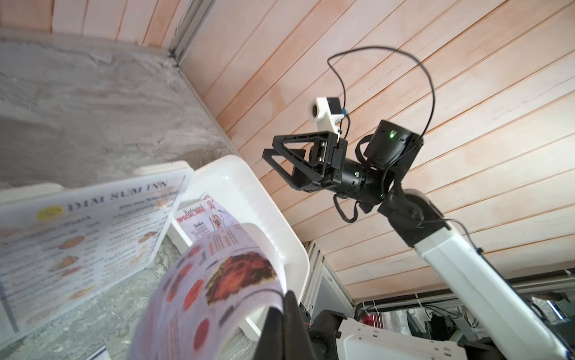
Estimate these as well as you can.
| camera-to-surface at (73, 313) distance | 252 mm |
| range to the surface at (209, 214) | 455 mm |
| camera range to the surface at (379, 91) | 496 mm |
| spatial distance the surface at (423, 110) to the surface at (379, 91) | 106 mm |
